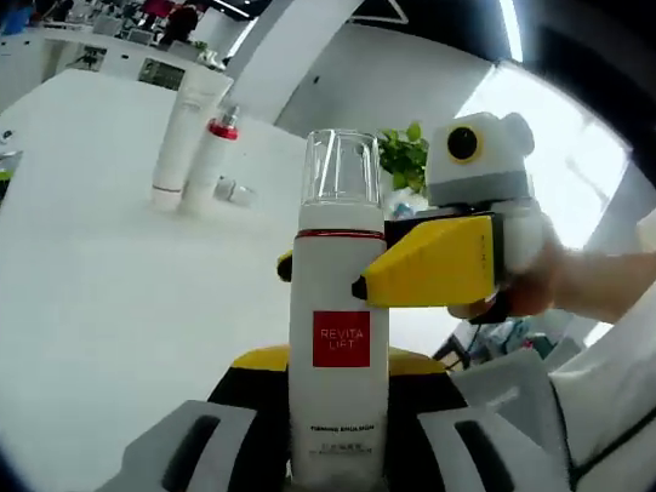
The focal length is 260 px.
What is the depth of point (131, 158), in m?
0.311
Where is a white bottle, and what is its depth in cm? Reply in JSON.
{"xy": [337, 372], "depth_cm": 6.4}
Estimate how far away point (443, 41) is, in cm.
222.3
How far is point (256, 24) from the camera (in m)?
2.068
